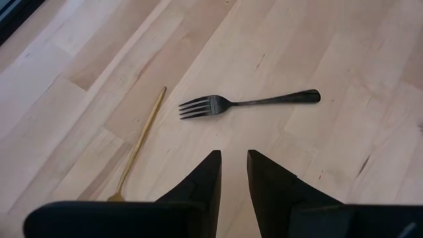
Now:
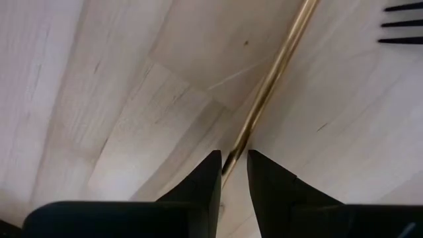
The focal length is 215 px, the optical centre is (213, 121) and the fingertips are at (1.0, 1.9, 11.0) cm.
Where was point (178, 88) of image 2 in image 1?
[110, 138]
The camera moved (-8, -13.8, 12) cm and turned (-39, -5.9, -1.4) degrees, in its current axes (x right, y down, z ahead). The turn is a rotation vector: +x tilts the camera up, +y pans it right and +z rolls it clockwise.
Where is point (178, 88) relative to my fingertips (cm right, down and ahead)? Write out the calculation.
Match in image 1: (110, 138)
Lens distortion: small
Corrected for the turn = (110, 138) rotated by (39, 5.9, 1.4) degrees = (120, -26)
Shift in y = -26 − 88 = -114 px
Pixels from centre = -26 − 121 = -147 px
Depth = (focal length × move down − pixels from centre × move ahead) / shift = (215 × (-13.8) − (-147) × 12) / (-114) = (-2967 − (-1764)) / (-114) = -1203 / (-114) = 10.6 cm
Right of the camera = (x − centre x) × depth / focal length = (178 − 213) × 10.6 / 215 = -1.7 cm
Down from the camera = (y − centre y) × depth / focal length = (88 − 121) × 10.6 / 215 = -1.6 cm
Offset = (right, down, depth) − fingertips = (-1.7, -1.6, 10.6) − (1.0, 1.9, 11.0) = (-2.7, -3.5, -0.4) cm
Would closing now pinch that exact spot? no
